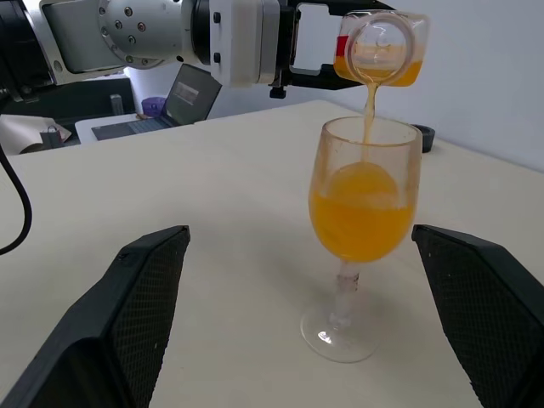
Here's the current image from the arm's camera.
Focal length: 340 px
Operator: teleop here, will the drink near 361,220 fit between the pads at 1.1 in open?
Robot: No
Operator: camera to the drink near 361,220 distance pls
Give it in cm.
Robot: The depth is 19.8 cm.
